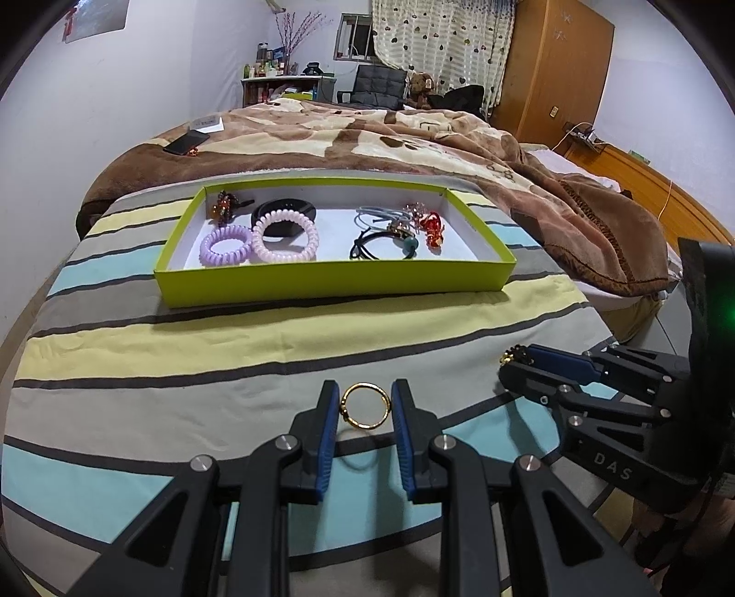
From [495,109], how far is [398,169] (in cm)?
217.4

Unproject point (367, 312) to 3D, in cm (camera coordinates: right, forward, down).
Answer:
(0.2, 19.1, -0.2)

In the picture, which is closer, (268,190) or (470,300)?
(470,300)

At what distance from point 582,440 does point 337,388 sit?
0.359 ft

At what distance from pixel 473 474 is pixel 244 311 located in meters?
0.163

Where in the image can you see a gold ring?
[366,406]

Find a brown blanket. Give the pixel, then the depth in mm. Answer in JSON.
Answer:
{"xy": [413, 137], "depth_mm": 912}

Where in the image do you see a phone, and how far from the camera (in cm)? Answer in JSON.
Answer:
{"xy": [183, 142], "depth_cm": 58.5}

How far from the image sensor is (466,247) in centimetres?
27.6

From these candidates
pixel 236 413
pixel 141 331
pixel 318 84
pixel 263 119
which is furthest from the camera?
pixel 318 84

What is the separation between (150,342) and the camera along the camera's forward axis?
0.147 meters

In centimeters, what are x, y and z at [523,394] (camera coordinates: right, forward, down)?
(9.3, 14.0, 4.6)

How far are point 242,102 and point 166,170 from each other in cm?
210.3

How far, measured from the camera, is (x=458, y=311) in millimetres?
205

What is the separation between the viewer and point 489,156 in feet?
2.950

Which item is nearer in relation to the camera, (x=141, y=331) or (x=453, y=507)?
(x=453, y=507)

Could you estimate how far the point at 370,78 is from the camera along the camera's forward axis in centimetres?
181.0

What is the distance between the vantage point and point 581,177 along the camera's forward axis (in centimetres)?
73.6

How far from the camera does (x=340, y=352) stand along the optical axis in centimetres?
16.7

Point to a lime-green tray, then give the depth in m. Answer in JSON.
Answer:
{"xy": [331, 280], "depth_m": 0.183}

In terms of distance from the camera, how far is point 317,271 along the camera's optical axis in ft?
0.572
